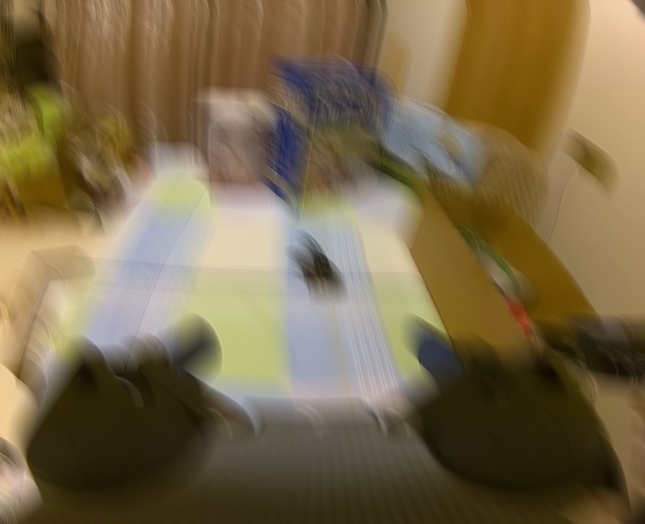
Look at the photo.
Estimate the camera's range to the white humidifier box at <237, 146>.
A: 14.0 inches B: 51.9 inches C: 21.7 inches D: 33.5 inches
C
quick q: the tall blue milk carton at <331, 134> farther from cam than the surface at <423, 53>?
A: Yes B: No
B
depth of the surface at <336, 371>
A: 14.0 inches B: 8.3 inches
A
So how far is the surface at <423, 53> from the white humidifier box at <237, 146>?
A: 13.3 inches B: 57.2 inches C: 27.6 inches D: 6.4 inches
C
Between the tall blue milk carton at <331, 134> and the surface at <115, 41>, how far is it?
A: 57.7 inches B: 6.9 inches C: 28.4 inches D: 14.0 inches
A
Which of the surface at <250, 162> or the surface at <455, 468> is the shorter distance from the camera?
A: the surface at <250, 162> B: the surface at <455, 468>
B
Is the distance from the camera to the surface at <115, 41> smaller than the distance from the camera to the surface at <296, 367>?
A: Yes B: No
B
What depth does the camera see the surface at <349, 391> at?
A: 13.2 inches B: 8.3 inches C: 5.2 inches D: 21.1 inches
A
